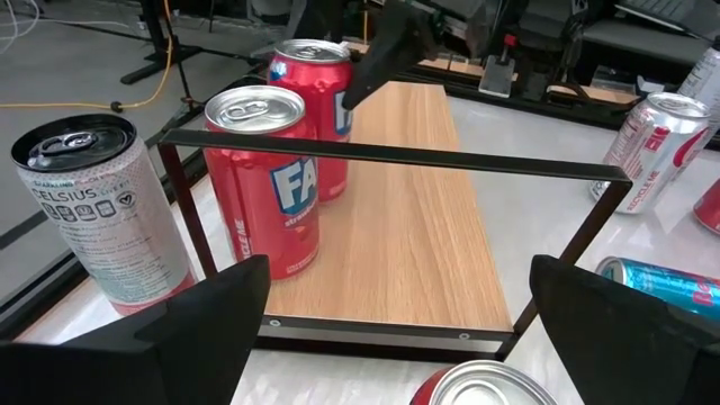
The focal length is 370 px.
For moving the black-topped can located at (x=81, y=158) to the blue can located at (x=689, y=290), state the direction in the image: up or down.
down
If the blue can located at (x=689, y=290) were picked up and set down at the red can located at (x=263, y=181), which way would it have moved across the image: left or right?
left
in the frame, does the black-topped can located at (x=81, y=158) sit left or right of the red can located at (x=263, y=181)?
left
